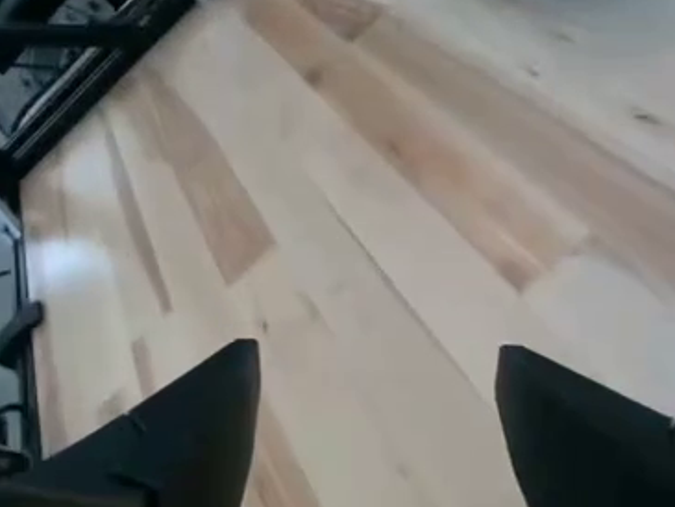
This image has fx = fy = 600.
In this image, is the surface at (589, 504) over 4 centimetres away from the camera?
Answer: Yes.
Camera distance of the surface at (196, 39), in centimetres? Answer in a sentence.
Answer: Seen from the camera, the surface at (196, 39) lies at a depth of 62.7 centimetres.
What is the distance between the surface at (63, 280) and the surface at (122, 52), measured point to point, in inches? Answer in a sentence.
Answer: As the crow flies, the surface at (63, 280) to the surface at (122, 52) is 11.5 inches.
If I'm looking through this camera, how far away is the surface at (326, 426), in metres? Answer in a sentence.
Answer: The depth of the surface at (326, 426) is 0.306 metres.
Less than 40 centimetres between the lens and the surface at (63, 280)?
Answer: No.
